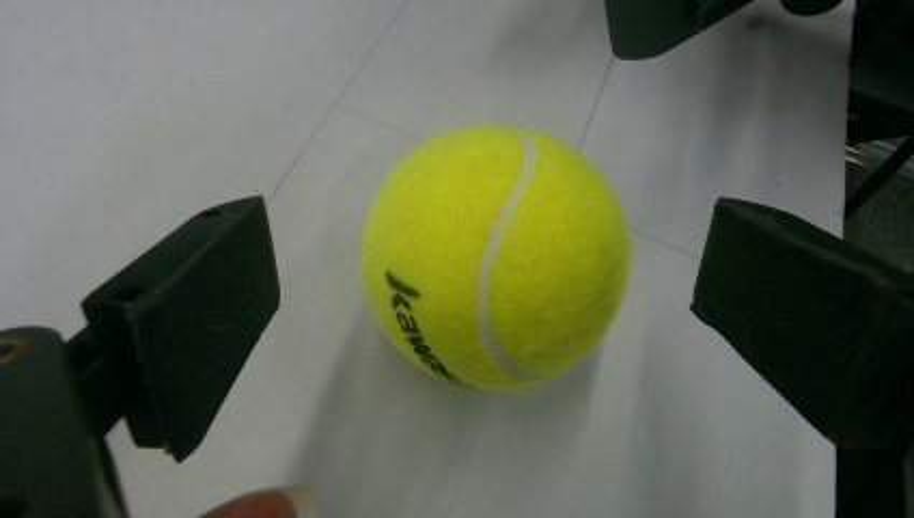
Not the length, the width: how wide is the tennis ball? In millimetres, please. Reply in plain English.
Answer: About 61 millimetres across.
